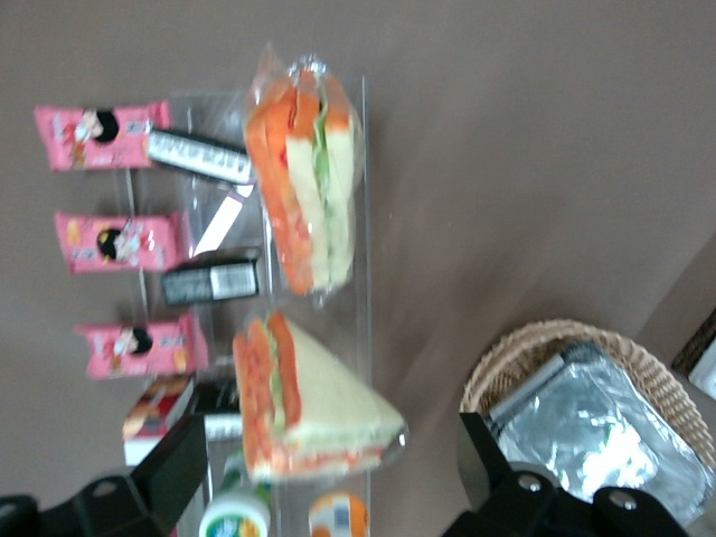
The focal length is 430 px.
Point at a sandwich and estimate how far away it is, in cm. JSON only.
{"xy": [314, 422], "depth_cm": 23.9}
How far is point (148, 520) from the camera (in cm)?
7.9
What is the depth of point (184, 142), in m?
0.302
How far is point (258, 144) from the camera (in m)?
0.207
